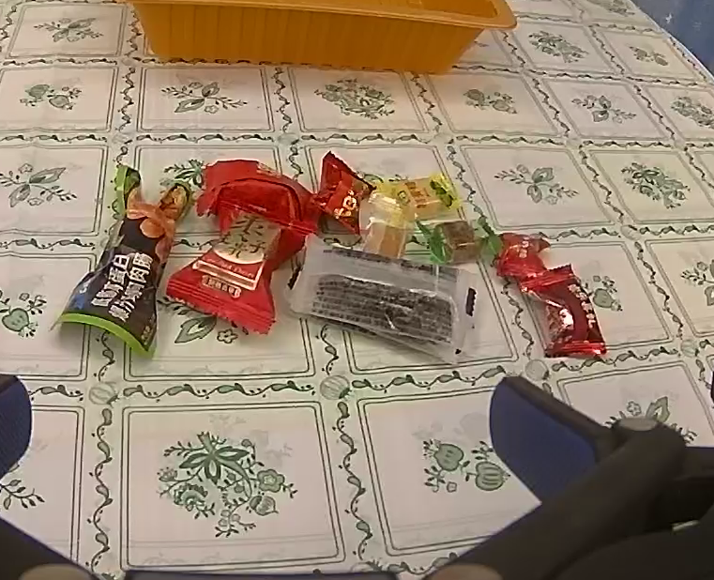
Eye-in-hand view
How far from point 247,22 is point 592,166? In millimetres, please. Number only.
253

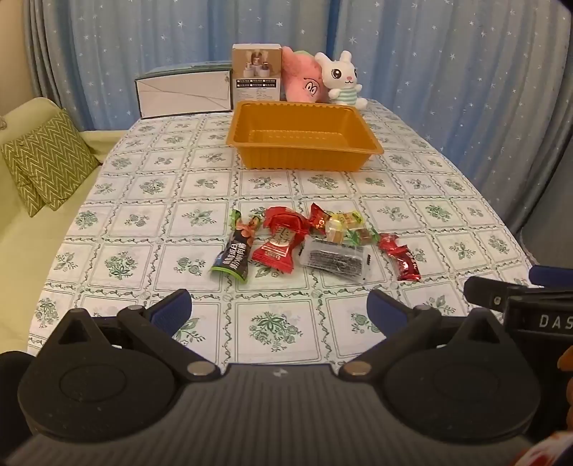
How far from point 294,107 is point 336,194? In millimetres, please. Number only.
256

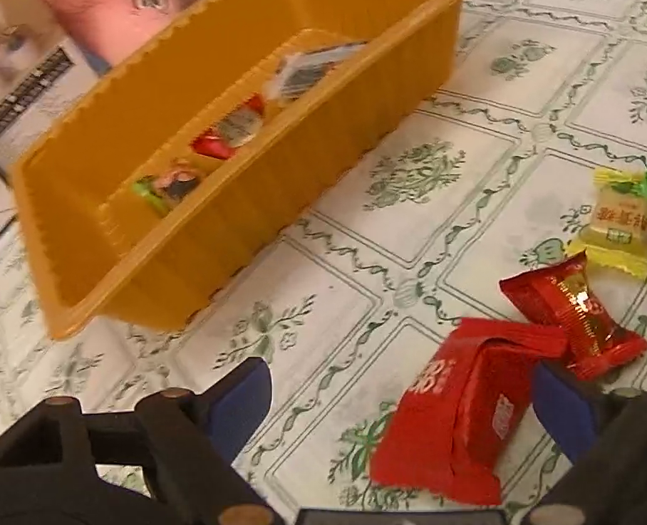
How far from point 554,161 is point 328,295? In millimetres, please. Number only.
117

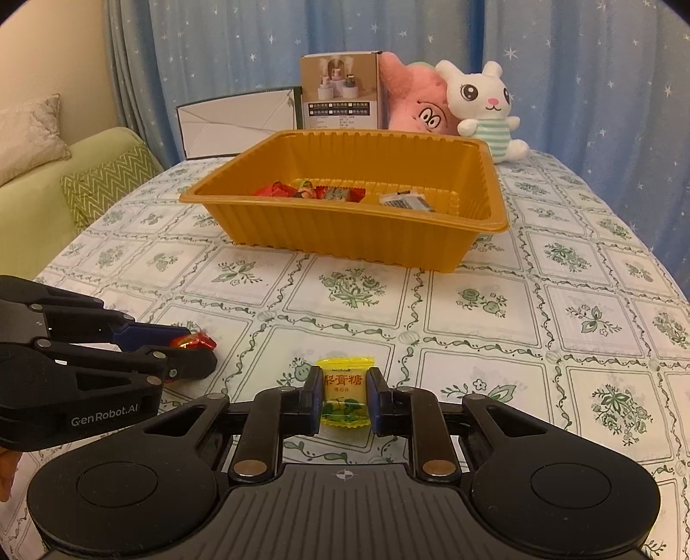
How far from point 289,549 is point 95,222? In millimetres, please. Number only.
561

